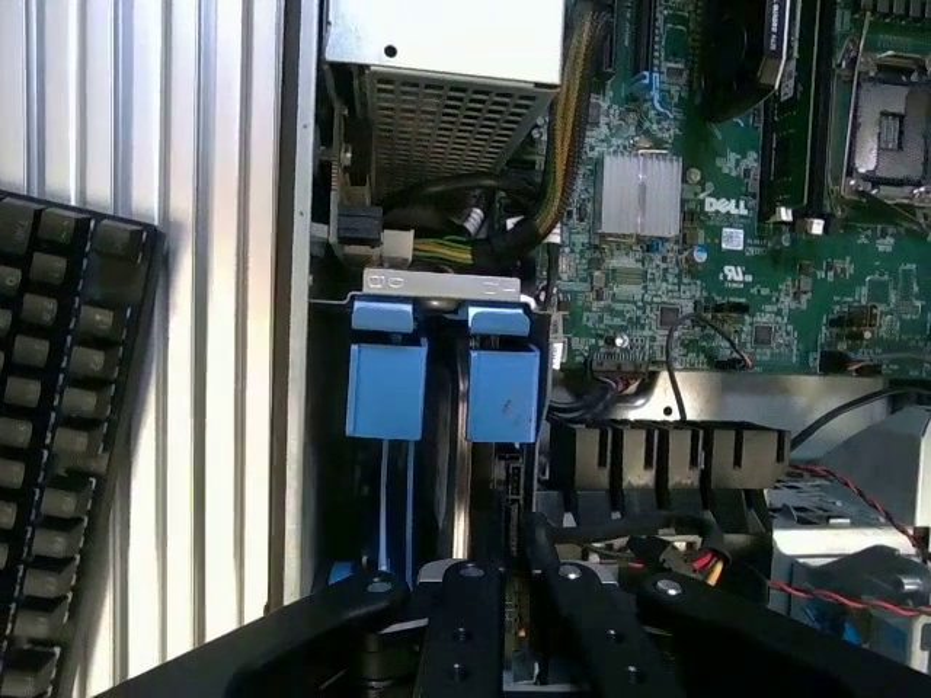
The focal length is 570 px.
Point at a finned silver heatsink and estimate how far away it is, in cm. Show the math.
Pixel: (637, 195)
Edge pixels: (636, 235), (640, 153)
Size in the image = √((640 − 636)² + (235 − 153)²) = 82 px
Real size ≈ 4.3 cm
Depth = focal length × real size ÷ size in the image = 570 × 4.3 ÷ 82 = 29.9 cm
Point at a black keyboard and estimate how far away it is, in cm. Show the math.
Pixel: (79, 269)
Edge pixels: (80, 210), (80, 639)
Size in the image = 639 − 210 = 429 px
Real size ≈ 21.6 cm
Depth = focal length × real size ÷ size in the image = 570 × 21.6 ÷ 429 = 28.7 cm
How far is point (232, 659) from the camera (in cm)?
8.0
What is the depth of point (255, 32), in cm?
30.2
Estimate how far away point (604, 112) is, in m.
0.31
